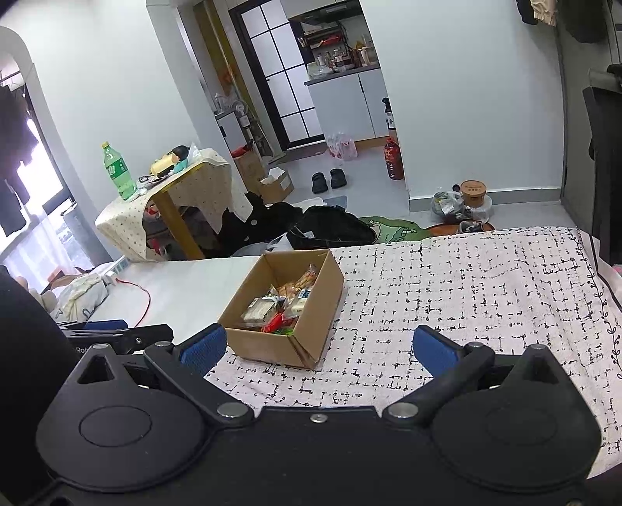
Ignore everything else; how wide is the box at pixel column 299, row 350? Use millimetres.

188 millimetres.

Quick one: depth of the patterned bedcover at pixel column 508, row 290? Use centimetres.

42.0 centimetres.

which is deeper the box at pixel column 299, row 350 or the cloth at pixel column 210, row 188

The cloth.

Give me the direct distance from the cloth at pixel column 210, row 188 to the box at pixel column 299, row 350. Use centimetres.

113.7 centimetres.

